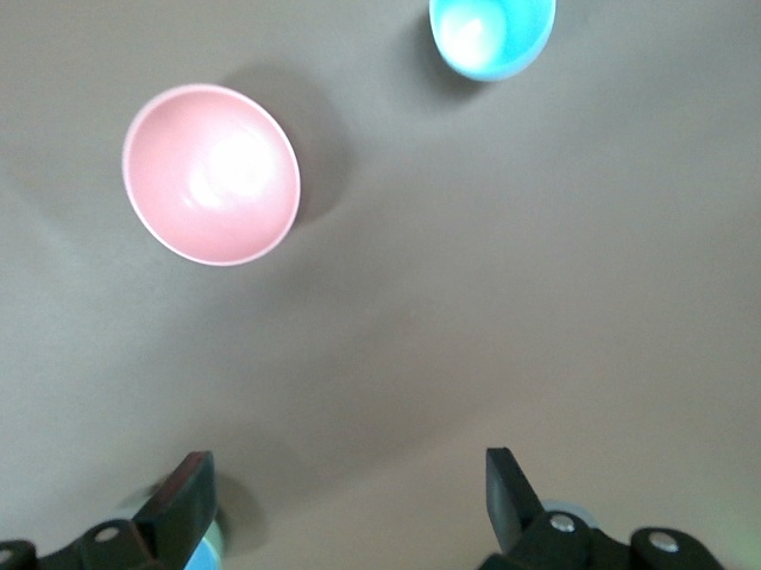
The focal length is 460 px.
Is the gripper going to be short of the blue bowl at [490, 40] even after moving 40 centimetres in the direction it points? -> no
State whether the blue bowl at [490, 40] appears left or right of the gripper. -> I'd say right.
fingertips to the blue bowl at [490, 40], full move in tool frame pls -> Move 9.6 centimetres right, 22.8 centimetres up and 21.9 centimetres forward.
